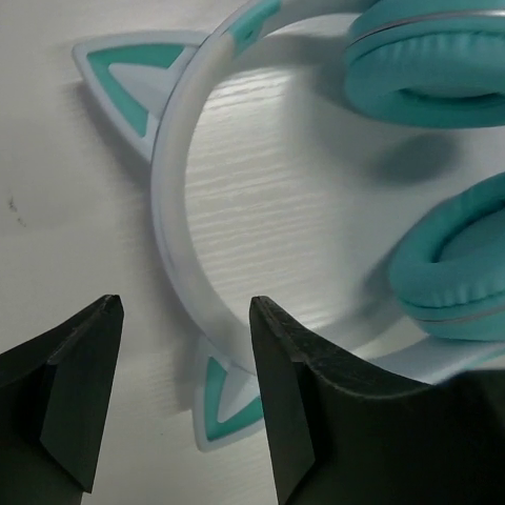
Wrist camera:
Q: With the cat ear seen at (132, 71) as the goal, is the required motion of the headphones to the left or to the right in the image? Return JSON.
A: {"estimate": "left"}
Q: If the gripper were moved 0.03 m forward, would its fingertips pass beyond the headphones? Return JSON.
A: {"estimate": false}
